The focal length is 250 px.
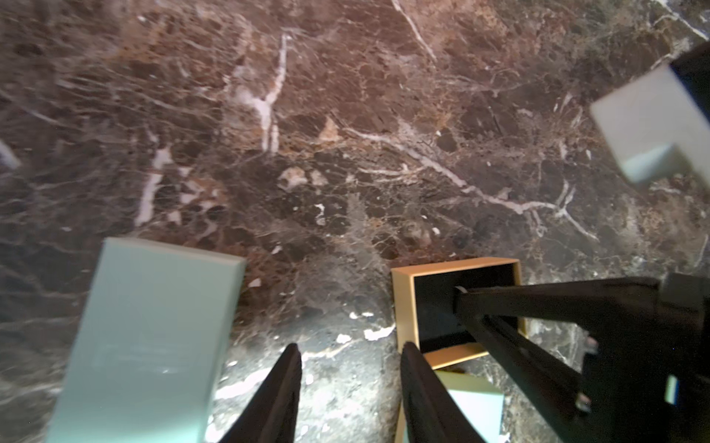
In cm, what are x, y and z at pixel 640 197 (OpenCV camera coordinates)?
(27.3, -1.5, 23.3)

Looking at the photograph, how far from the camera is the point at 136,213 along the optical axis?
12.5cm

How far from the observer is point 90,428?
0.092m

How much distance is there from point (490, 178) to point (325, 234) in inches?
5.16

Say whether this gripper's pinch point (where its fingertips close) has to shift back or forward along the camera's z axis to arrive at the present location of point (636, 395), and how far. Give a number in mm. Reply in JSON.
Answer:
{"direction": "back", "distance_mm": 17}

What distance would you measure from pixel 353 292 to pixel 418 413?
8.1 centimetres

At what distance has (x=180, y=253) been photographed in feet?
0.345

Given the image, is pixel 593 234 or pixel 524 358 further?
pixel 593 234

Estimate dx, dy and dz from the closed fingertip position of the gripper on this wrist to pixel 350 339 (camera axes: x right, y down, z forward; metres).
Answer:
(0.001, 0.019, 0.054)

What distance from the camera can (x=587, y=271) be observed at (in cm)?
20.7

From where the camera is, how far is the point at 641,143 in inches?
3.20

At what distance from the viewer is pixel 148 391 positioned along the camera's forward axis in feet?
0.321

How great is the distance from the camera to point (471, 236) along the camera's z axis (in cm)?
17.8

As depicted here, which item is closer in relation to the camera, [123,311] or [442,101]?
[123,311]

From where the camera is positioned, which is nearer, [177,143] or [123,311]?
[123,311]

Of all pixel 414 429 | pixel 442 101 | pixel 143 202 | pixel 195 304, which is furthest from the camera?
pixel 442 101

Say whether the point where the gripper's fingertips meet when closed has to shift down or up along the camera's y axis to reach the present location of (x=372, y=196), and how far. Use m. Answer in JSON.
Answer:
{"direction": "up", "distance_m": 0.062}

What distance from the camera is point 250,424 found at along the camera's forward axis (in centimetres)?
6.0

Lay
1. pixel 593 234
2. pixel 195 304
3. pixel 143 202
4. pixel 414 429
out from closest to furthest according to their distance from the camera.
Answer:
pixel 414 429
pixel 195 304
pixel 143 202
pixel 593 234

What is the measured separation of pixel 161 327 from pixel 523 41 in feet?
1.002

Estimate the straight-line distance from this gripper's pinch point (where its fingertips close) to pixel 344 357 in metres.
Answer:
0.060

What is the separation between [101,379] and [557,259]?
282mm

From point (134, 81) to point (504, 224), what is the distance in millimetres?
246

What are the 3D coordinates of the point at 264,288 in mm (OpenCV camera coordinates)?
(-46, 39, 139)

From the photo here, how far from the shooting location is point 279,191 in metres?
0.145

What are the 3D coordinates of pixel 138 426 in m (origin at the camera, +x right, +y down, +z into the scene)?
(-0.081, 0.077, 0.096)
